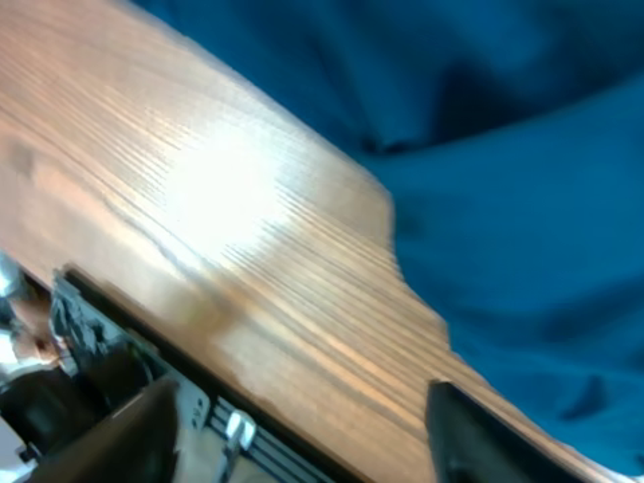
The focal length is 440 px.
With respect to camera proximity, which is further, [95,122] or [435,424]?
[95,122]

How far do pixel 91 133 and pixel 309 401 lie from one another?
1.085 ft

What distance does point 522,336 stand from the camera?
8.69 inches

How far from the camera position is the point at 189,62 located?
0.336 metres

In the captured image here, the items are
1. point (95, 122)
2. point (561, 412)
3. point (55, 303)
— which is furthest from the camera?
point (55, 303)

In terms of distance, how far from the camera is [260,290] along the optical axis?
385 millimetres

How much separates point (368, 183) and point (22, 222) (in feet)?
1.497

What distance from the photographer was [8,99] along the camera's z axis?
45.4 centimetres

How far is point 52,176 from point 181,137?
201 mm

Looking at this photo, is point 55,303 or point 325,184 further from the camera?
point 55,303

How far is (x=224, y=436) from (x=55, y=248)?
0.978 ft

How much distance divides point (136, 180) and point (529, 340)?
14.00 inches

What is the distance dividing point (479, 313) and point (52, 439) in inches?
13.35

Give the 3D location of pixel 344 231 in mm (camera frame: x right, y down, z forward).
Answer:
(16, -8, 328)

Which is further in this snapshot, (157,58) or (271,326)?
(271,326)

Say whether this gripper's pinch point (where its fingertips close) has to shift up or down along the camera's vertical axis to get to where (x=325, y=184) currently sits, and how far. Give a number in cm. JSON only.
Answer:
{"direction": "up", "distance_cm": 7.7}

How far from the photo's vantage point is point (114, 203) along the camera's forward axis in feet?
1.424

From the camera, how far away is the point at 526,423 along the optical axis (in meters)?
0.317

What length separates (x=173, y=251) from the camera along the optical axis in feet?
1.373

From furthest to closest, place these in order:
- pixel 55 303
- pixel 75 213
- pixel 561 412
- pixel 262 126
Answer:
pixel 55 303 > pixel 75 213 > pixel 262 126 > pixel 561 412

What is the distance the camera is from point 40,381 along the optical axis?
36.7 cm

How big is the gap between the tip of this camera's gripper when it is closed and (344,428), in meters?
0.335

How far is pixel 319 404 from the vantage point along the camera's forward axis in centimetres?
40.1

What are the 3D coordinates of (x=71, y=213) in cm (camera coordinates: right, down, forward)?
(-27.7, -3.0, 47.2)

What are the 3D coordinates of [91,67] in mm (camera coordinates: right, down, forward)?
(-208, -157, 385)

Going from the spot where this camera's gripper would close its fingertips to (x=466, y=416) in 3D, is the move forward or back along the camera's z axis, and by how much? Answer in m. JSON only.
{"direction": "back", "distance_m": 0.020}

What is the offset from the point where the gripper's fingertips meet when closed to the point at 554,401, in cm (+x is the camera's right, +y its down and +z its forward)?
(15.3, 6.9, 18.8)
